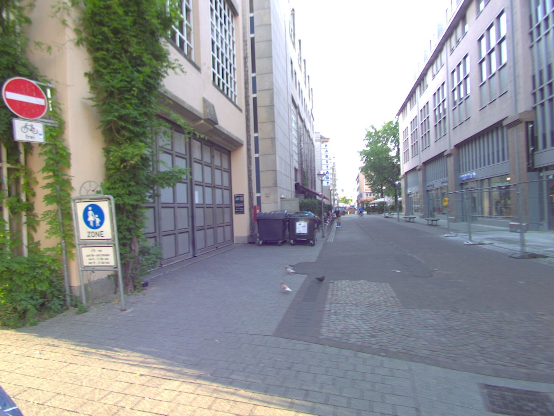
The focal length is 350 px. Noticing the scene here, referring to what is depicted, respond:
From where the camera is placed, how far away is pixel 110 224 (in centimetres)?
491

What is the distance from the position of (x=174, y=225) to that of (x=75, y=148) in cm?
507

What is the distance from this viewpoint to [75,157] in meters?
5.44

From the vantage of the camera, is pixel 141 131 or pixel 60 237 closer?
pixel 60 237

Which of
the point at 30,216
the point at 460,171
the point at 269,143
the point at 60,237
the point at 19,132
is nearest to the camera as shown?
the point at 19,132

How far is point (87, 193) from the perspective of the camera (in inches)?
221

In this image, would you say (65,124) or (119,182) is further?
(119,182)

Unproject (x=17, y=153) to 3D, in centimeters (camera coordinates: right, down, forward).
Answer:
(-431, -88, 547)

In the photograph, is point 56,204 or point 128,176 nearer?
point 56,204

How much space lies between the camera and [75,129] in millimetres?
5447

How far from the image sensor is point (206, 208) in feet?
42.0

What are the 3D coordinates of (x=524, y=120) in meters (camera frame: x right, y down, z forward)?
(11.43, -3.93, 16.70)

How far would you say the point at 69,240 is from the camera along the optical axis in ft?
17.3

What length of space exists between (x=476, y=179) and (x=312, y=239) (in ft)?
49.5

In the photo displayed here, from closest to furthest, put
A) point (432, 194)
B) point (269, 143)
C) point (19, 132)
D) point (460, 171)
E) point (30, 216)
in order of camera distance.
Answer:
point (19, 132)
point (30, 216)
point (269, 143)
point (460, 171)
point (432, 194)

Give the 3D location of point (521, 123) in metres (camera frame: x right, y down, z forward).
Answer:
(11.42, -3.83, 16.86)

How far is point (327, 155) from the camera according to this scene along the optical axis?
2363 inches

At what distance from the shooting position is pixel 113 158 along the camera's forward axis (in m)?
6.16

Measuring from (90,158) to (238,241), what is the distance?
10.4m

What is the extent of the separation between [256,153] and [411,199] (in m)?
33.2

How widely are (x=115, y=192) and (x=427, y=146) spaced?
34.0m

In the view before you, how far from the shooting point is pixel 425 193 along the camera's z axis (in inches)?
1459

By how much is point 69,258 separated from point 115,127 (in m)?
2.49
